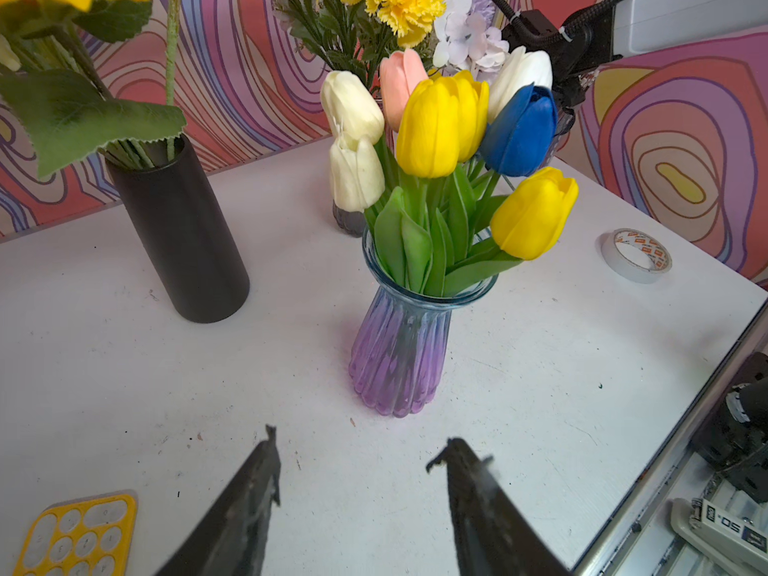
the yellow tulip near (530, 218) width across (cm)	2.9
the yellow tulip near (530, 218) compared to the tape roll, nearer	yellow tulip
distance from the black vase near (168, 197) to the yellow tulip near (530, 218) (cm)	29.6
